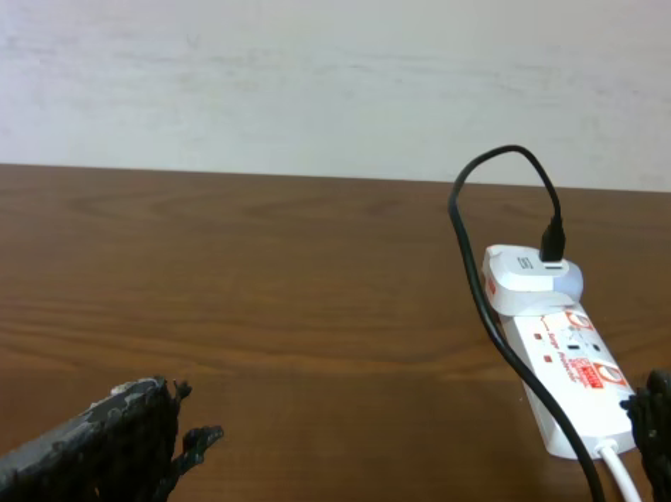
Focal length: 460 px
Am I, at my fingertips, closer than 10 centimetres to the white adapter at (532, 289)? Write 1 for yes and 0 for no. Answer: 0
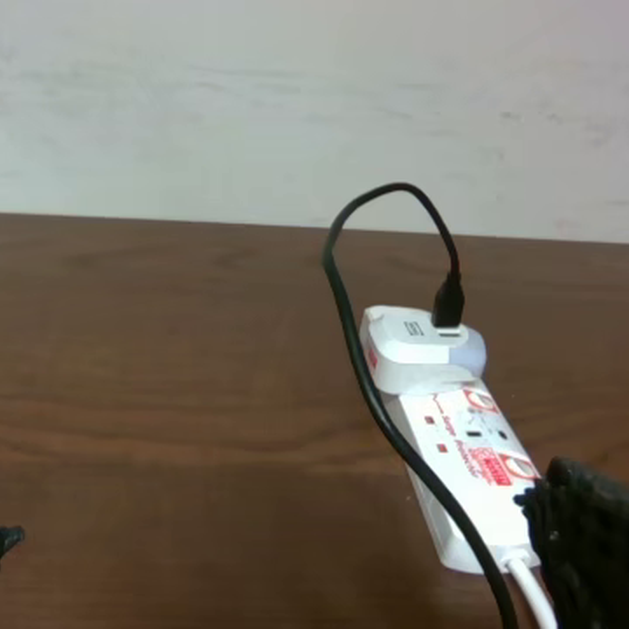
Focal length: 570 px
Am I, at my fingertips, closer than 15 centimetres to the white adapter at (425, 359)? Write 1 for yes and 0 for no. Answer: 0
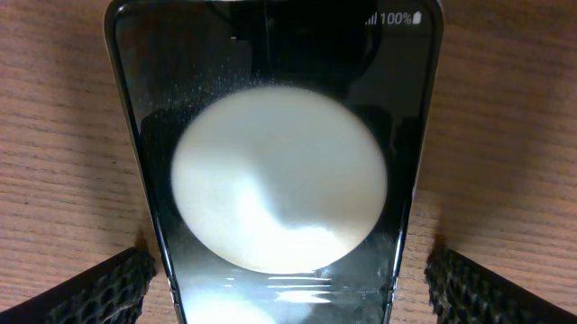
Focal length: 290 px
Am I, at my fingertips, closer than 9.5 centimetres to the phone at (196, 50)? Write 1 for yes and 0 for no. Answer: 1
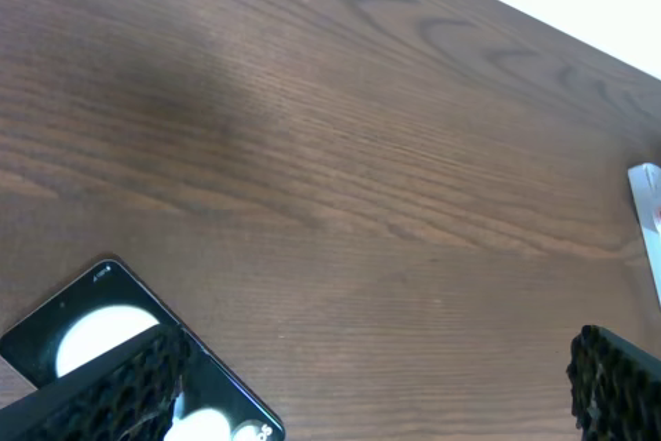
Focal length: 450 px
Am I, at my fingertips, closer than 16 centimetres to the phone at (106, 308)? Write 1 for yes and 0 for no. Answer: 0
